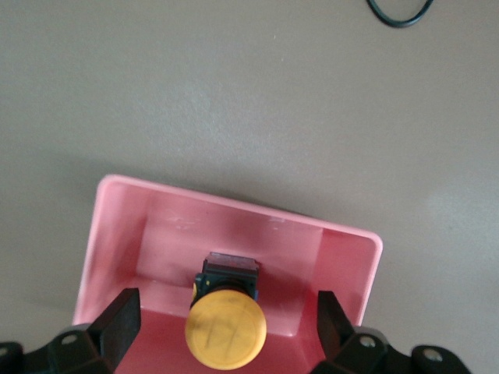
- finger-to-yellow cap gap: 0.9 in.
